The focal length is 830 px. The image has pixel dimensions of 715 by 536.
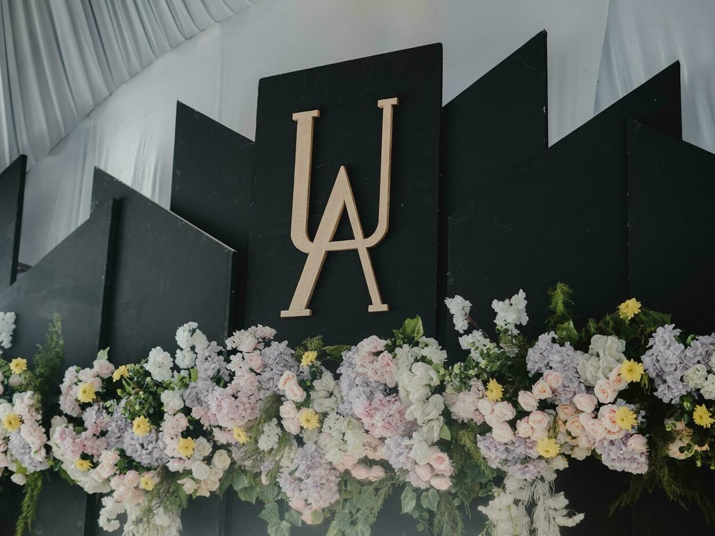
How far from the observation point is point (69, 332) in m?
4.37

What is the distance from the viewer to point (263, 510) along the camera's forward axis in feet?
12.1

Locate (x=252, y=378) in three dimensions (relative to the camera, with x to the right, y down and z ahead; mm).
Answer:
(-445, 468, 3545)

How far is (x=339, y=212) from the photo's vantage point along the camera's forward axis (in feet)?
12.6

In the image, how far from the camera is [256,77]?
15.6 ft

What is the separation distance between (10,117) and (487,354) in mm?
3505

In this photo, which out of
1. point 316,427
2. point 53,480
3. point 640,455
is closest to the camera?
point 640,455

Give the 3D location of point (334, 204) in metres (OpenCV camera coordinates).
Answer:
(-0.11, -0.29, 3.85)

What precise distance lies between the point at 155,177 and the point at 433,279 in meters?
2.13

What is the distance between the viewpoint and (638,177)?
3218mm

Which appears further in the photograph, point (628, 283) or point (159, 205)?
point (159, 205)

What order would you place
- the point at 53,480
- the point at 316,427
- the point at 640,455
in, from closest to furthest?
the point at 640,455 < the point at 316,427 < the point at 53,480

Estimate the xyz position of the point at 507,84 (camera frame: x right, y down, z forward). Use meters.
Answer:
(0.66, -0.81, 3.64)

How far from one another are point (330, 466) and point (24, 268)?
114 inches

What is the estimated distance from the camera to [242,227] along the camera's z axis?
4.15 metres

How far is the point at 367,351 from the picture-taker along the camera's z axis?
332cm

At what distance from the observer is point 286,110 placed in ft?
13.5

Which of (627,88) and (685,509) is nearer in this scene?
(685,509)

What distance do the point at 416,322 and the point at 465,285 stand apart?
32 cm

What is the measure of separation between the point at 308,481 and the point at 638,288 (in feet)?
4.91

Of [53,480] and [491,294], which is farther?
[53,480]

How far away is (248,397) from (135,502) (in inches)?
29.6

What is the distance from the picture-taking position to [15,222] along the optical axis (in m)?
5.02
